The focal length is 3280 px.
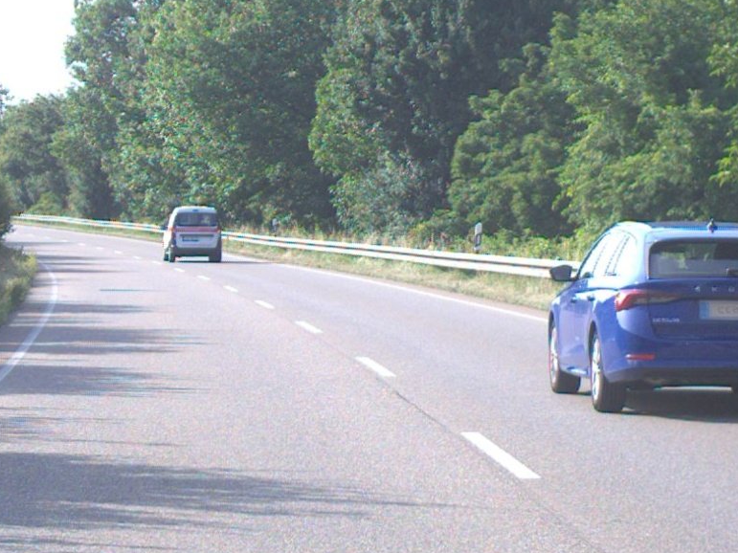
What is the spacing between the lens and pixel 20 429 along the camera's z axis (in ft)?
74.4

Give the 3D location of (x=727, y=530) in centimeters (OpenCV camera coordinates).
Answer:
(171, 121, 1574)

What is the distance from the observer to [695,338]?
911 inches

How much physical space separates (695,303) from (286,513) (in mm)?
7370

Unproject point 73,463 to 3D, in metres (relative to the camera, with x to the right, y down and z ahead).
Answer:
(-1.76, 1.11, 19.48)

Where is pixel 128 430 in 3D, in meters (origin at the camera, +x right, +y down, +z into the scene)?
(-1.65, 1.05, 22.50)

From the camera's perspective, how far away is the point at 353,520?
1611 cm

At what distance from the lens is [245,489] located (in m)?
17.9

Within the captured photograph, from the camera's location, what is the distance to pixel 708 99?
67688mm

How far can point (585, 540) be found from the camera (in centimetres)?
1527

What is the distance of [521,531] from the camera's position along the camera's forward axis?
15629mm

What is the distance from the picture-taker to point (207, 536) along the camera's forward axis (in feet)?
50.3

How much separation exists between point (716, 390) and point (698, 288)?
770 millimetres

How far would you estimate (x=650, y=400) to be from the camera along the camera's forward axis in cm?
2376

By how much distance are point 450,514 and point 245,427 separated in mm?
6668
